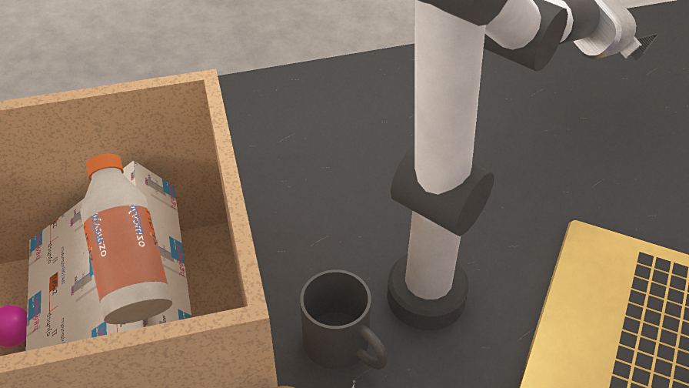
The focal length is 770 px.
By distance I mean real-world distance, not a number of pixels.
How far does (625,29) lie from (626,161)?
19.7 cm

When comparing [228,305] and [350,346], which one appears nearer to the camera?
[350,346]

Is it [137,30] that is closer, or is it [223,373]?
[223,373]

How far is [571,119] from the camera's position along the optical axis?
1.042m

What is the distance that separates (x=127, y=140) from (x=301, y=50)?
1.532 m

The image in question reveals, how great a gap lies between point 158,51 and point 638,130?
159.0cm

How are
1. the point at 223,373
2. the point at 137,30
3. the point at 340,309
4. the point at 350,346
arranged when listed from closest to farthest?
the point at 223,373
the point at 350,346
the point at 340,309
the point at 137,30

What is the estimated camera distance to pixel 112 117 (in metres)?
0.759

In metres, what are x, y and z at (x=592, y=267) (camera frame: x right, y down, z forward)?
(0.278, 0.082, 0.859)

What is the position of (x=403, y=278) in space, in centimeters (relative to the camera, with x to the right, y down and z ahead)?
(6.3, 9.0, 82.0)

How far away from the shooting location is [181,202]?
87.0cm

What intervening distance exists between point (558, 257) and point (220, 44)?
5.340 ft

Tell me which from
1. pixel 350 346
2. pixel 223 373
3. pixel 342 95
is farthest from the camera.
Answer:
pixel 342 95

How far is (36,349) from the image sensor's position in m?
0.549

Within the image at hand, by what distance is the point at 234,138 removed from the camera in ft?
3.326

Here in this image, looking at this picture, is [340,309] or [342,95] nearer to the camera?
[340,309]

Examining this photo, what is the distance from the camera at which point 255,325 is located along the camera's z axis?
57.1 centimetres

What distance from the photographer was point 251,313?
1.872 feet

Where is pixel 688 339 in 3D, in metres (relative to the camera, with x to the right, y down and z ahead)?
(0.357, 0.150, 0.796)

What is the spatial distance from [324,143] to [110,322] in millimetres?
444

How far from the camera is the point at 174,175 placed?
0.837 m

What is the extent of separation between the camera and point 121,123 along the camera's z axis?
767mm

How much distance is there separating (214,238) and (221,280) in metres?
0.062
